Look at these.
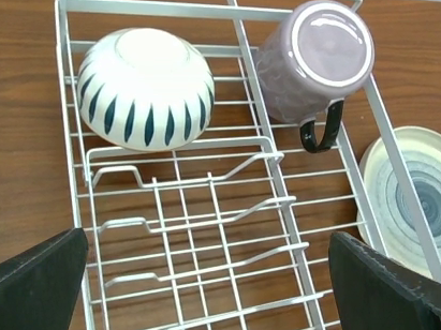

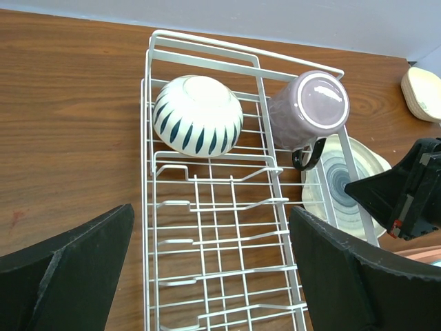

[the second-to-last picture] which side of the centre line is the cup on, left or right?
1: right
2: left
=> 1
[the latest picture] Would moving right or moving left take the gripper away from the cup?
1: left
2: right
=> 1
